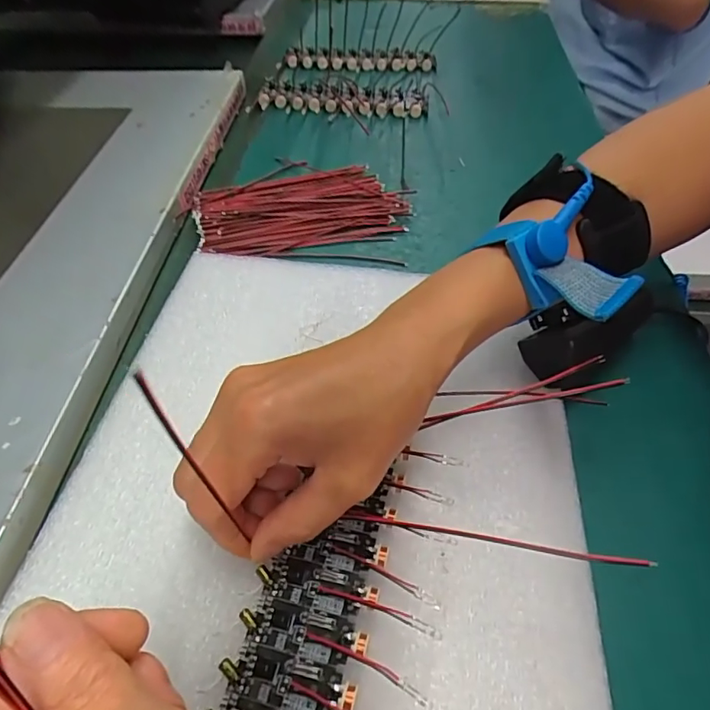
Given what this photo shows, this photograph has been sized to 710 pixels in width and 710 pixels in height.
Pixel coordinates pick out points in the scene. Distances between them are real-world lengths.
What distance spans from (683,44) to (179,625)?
3.565ft

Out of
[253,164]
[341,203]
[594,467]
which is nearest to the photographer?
[594,467]

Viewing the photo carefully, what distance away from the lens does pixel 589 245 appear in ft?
0.72

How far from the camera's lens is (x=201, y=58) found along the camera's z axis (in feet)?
2.15

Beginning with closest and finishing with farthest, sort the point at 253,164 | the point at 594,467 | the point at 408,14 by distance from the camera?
the point at 594,467 → the point at 253,164 → the point at 408,14

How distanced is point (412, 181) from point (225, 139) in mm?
172

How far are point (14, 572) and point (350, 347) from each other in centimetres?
15.6

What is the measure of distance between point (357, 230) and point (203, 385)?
0.16 meters

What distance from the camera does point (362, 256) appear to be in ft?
1.12

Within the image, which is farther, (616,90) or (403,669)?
(616,90)

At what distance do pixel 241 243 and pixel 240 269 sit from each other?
4.0 centimetres

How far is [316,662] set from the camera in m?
0.17

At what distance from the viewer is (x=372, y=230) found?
36.1 centimetres

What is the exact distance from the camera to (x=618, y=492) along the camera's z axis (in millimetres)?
235

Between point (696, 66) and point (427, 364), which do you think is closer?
point (427, 364)

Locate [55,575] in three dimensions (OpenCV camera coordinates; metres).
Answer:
(-0.116, 0.085, 0.199)

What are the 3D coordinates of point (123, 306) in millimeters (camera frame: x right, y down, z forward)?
(-129, -27, 288)

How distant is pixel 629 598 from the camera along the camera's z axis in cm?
20.6

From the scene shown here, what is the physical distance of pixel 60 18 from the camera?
63.9 centimetres

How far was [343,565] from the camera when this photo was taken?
7.72 inches

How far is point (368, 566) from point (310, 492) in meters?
0.04

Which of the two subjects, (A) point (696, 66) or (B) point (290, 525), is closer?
(B) point (290, 525)

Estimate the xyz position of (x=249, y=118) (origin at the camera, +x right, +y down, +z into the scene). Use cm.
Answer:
(-9.7, -21.7, 47.2)
